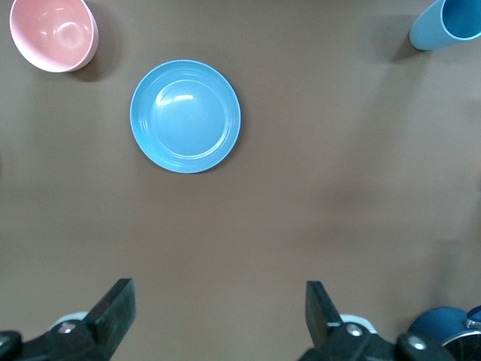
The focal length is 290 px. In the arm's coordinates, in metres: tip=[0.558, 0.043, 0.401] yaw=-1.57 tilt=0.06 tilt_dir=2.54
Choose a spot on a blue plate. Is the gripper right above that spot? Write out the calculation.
Blue plate: at (185, 116)
Spot straight below the gripper: (241, 179)
Gap right in the image ~ -0.103 m
Gap up in the image ~ 0.119 m
Image right, in the arm's axes = (cos(yaw), sin(yaw)) = (cos(-1.57), sin(-1.57)) = (0.001, -1.000)
Image up, in the arm's axes = (-sin(yaw), cos(yaw)) = (1.000, 0.001)
Move = gap right * image right + gap up * image up = -0.103 * (0.001, -1.000) + 0.119 * (1.000, 0.001) = (0.119, 0.103) m
Goal = tip + move = (0.558, 0.043) + (0.119, 0.103) = (0.677, 0.146) m
Distance to move = sqrt(0.119**2 + 0.103**2) = 0.157 m
Lined up (within 0.02 m)? 0.157 >= 0.02, so no
